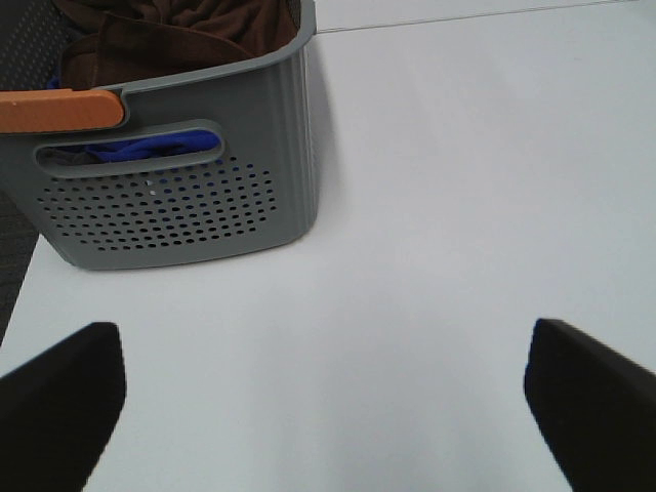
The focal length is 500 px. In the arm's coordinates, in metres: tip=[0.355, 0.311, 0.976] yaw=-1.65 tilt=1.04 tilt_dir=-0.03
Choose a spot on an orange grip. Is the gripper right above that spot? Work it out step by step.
Orange grip: pixel (62, 111)
Spot straight below the gripper: below the image
Offset right in the image: about -0.158 m
Offset up in the image: about 0.187 m
Image right, in the arm's axes = (cos(yaw), sin(yaw)) = (cos(-1.65), sin(-1.65)) = (-0.079, -0.997)
Image up, in the arm's axes = (-sin(yaw), cos(yaw)) = (0.997, -0.079)
Move = offset right * image right + offset up * image up = -0.158 * (-0.079, -0.997) + 0.187 * (0.997, -0.079) = (0.199, 0.143) m
New position = tip + move = (0.355, 0.311) + (0.199, 0.143) = (0.554, 0.454) m
Distance to move = sqrt(0.199^2 + 0.143^2) = 0.245 m
Lined up (within 0.02 m)? 0.245 >= 0.02, so no
